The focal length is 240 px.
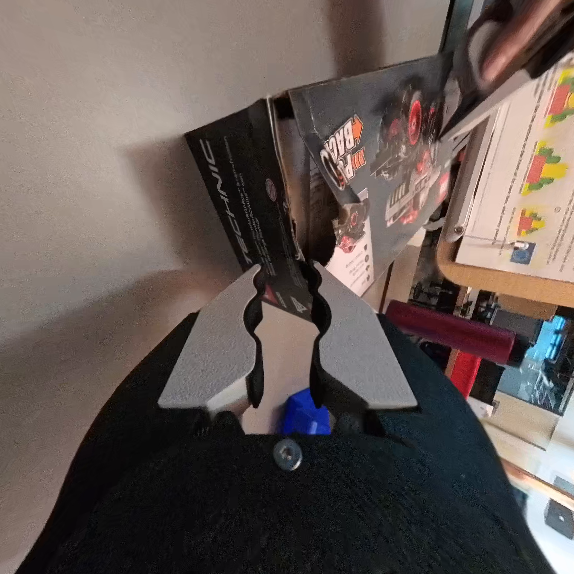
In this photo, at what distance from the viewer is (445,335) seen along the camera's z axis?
438 mm

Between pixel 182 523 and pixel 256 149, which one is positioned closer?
pixel 182 523

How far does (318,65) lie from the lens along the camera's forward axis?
0.22 metres

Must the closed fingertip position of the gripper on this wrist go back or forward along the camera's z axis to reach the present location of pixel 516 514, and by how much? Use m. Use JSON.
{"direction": "back", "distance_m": 0.108}

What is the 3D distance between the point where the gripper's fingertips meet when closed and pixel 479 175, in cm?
36.3

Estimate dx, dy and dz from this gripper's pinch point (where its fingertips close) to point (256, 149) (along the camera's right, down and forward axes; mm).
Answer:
(-15, -52, -36)

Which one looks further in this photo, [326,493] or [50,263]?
[50,263]

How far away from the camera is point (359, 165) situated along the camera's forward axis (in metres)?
0.14

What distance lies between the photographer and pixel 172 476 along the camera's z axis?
46 millimetres

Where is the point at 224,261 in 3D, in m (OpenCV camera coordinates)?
(-0.052, -0.021, 0.199)

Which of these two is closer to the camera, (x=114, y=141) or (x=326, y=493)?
(x=326, y=493)

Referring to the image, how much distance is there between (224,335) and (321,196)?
98 millimetres

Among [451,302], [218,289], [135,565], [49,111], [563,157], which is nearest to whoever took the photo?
[135,565]

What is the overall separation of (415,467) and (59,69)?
20.0 centimetres

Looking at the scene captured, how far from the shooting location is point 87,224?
132 millimetres

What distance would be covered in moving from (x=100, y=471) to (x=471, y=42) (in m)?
0.33

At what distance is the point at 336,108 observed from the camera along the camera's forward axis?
12.0 cm

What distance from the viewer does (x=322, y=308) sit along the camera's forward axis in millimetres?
100

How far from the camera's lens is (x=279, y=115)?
0.11 meters

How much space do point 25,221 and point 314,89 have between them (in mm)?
151

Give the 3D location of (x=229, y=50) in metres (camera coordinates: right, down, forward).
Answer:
(-0.039, -0.160, 0.163)

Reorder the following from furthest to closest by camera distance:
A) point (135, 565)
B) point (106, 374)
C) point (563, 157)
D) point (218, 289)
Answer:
point (563, 157) > point (218, 289) > point (106, 374) > point (135, 565)

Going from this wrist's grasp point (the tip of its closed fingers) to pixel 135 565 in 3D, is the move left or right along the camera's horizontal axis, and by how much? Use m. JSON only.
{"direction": "left", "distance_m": 0.023}

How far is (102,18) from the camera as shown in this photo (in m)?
0.12

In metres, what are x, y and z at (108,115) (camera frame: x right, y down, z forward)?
(-0.095, -0.091, 0.128)

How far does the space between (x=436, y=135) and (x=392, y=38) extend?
0.18 metres

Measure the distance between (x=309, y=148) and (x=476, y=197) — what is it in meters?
0.35
